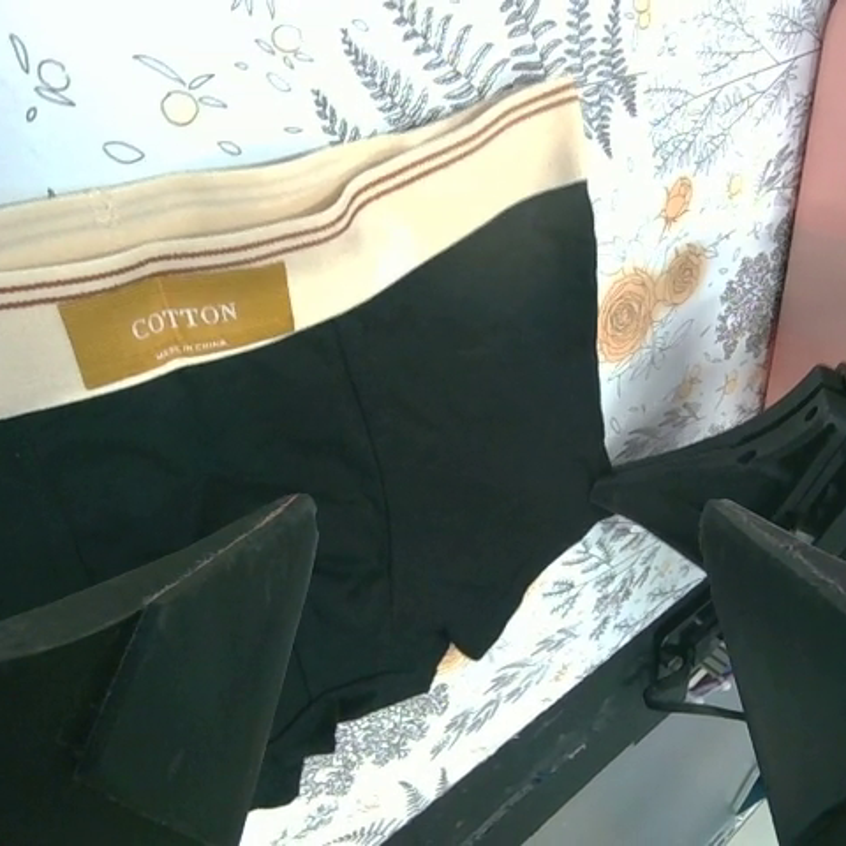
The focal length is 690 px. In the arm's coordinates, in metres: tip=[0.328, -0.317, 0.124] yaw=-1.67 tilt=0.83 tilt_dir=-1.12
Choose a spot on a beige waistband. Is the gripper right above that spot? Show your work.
Beige waistband: pixel (97, 291)
Spot straight below the gripper: (296, 380)
Gap right in the image ≈ -0.046 m
Gap up in the image ≈ 0.038 m
Image right, in the arm's axes = (cos(yaw), sin(yaw)) = (cos(-1.67), sin(-1.67)) = (-0.099, -0.995)
Image up, in the arm's axes = (-sin(yaw), cos(yaw)) = (0.995, -0.099)
Move = gap right × image right + gap up × image up = -0.046 × (-0.099, -0.995) + 0.038 × (0.995, -0.099) = (0.042, 0.042) m
Goal = tip + move = (0.328, -0.317) + (0.042, 0.042) = (0.370, -0.275) m
Length of the move = √(0.042² + 0.042²) = 0.059 m
Lined up (within 0.02 m)? 0.059 ≥ 0.02, so no
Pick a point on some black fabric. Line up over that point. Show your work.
Black fabric: pixel (434, 415)
Spot straight below the gripper: (296, 380)
Gap right in the image ≈ 0.050 m
Gap up in the image ≈ -0.028 m
Image right, in the arm's axes = (cos(yaw), sin(yaw)) = (cos(-1.67), sin(-1.67)) = (-0.099, -0.995)
Image up, in the arm's axes = (-sin(yaw), cos(yaw)) = (0.995, -0.099)
Move = gap right × image right + gap up × image up = 0.050 × (-0.099, -0.995) + (-0.028) × (0.995, -0.099) = (-0.033, -0.047) m
Goal = tip + move = (0.328, -0.317) + (-0.033, -0.047) = (0.295, -0.364) m
Length of the move = √((-0.033)² + (-0.047)²) = 0.057 m
Already lined up (within 0.02 m)? 0.057 ≥ 0.02, so no
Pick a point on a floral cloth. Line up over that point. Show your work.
Floral cloth: pixel (90, 96)
Spot straight below the gripper: (296, 380)
Gap right in the image ≈ -0.036 m
Gap up in the image ≈ 0.081 m
Image right, in the arm's axes = (cos(yaw), sin(yaw)) = (cos(-1.67), sin(-1.67)) = (-0.099, -0.995)
Image up, in the arm's axes = (-sin(yaw), cos(yaw)) = (0.995, -0.099)
Move = gap right × image right + gap up × image up = -0.036 × (-0.099, -0.995) + 0.081 × (0.995, -0.099) = (0.084, 0.028) m
Goal = tip + move = (0.328, -0.317) + (0.084, 0.028) = (0.412, -0.289) m
Length of the move = √(0.084² + 0.028²) = 0.089 m
Already lined up (within 0.02 m)? 0.089 ≥ 0.02, so no
